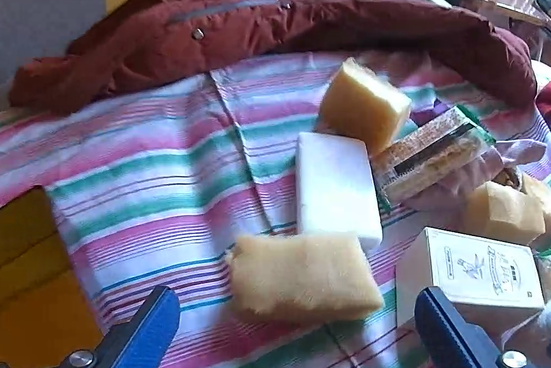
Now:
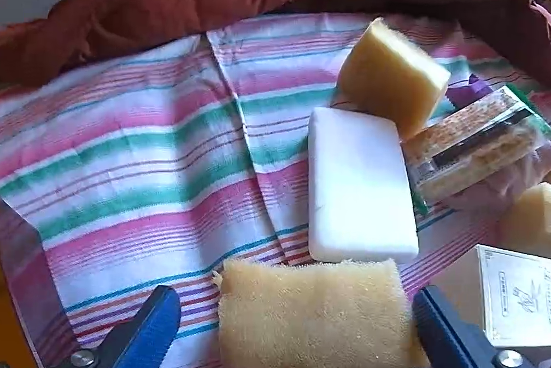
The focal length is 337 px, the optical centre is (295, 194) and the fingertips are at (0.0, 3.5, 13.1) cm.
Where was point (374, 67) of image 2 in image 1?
[346, 99]
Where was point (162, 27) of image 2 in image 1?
[175, 68]
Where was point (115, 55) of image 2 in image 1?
[136, 89]
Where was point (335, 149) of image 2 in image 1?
[316, 163]
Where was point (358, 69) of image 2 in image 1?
[334, 100]
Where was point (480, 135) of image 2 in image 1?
[432, 147]
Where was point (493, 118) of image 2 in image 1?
[443, 133]
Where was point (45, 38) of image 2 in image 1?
[77, 73]
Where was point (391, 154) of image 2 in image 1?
[361, 166]
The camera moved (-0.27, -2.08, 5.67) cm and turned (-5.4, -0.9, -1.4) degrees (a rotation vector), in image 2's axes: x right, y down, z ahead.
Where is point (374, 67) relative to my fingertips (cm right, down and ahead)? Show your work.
In image 1: (346, 99)
Lens distortion: too large to triangulate
Depth by eye ≈ 21.5 cm
Right of the camera ≈ 5.4 cm
Down from the camera ≈ -8.7 cm
From the fingertips = (right, down, depth) - fingertips = (5.4, -8.7, 21.5) - (0.0, 3.5, 13.1) = (5.4, -12.2, 8.4) cm
If I closed now, would that point be between the fingertips? no
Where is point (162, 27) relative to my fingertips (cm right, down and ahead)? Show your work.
In image 1: (175, 68)
Lens distortion: too large to triangulate
Depth by eye ≈ 23.4 cm
Right of the camera ≈ -10.9 cm
Down from the camera ≈ -13.5 cm
From the fingertips = (right, down, depth) - fingertips = (-10.9, -13.5, 23.4) - (0.0, 3.5, 13.1) = (-10.9, -17.0, 10.3) cm
If I closed now, would that point be between the fingertips? no
